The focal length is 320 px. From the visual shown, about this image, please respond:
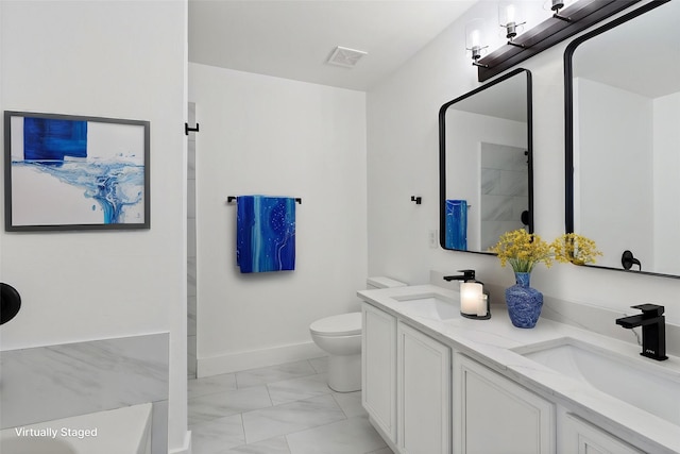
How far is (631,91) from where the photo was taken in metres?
1.17

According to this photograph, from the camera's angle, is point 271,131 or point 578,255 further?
point 271,131

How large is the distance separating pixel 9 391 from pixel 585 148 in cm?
245

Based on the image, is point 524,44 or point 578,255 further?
point 524,44

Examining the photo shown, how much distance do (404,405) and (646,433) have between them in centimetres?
98

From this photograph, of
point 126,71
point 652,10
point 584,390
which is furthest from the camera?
point 126,71

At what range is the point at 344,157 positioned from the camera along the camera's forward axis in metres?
3.04

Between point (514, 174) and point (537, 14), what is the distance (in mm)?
729

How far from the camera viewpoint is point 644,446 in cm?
66

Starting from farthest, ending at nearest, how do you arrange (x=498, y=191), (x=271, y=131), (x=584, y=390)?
(x=271, y=131) → (x=498, y=191) → (x=584, y=390)

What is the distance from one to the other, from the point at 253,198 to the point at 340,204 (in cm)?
83

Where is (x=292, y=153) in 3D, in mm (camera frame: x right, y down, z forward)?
(-422, -655, 2838)

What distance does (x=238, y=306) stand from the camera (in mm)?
2672

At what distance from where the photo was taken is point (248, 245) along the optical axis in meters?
2.58

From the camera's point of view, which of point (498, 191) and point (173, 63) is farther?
point (498, 191)

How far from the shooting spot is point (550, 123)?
143 centimetres

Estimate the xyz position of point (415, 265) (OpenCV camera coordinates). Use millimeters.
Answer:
(562, 283, 2354)

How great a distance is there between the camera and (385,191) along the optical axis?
279 cm

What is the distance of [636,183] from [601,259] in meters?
0.30

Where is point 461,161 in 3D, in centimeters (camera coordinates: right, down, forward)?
(74, -40, 194)

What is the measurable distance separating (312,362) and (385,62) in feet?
8.48

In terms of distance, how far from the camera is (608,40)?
1.21 meters

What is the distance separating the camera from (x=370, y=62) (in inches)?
98.4
